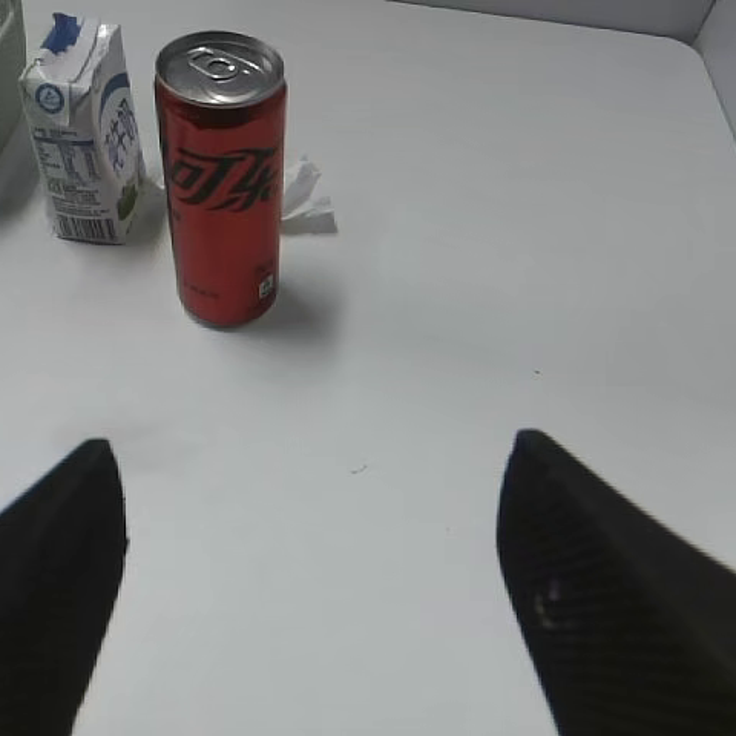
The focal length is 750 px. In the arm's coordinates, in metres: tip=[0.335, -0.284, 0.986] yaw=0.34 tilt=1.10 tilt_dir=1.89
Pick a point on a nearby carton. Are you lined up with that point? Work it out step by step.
Nearby carton: at (85, 132)
Spot straight below the gripper: below the image
Offset right in the image ≈ -0.107 m
Offset up in the image ≈ 0.263 m
Image right, in the arm's axes = (cos(yaw), sin(yaw)) = (cos(0.34), sin(0.34)) = (0.943, 0.333)
Image up, in the arm's axes = (-sin(yaw), cos(yaw)) = (-0.333, 0.943)
Move = offset right * image right + offset up * image up = -0.107 * (0.943, 0.333) + 0.263 * (-0.333, 0.943) = (-0.188, 0.212) m
New position = tip + move = (0.335, -0.284) + (-0.188, 0.212) = (0.147, -0.072) m
Length of the move = sqrt((-0.188)^2 + 0.212^2) = 0.283 m
Lined up (within 0.02 m)? 0.283 >= 0.02, so no
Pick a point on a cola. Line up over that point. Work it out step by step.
Cola: at (221, 181)
Spot straight below the gripper: below the image
Offset right in the image ≈ -0.034 m
Offset up in the image ≈ 0.204 m
Image right, in the arm's axes = (cos(yaw), sin(yaw)) = (cos(0.34), sin(0.34)) = (0.943, 0.333)
Image up, in the arm's axes = (-sin(yaw), cos(yaw)) = (-0.333, 0.943)
Move = offset right * image right + offset up * image up = -0.034 * (0.943, 0.333) + 0.204 * (-0.333, 0.943) = (-0.100, 0.181) m
New position = tip + move = (0.335, -0.284) + (-0.100, 0.181) = (0.235, -0.103) m
Length of the move = sqrt((-0.100)^2 + 0.181^2) = 0.207 m
Lined up already (within 0.02 m)? 0.207 >= 0.02, so no
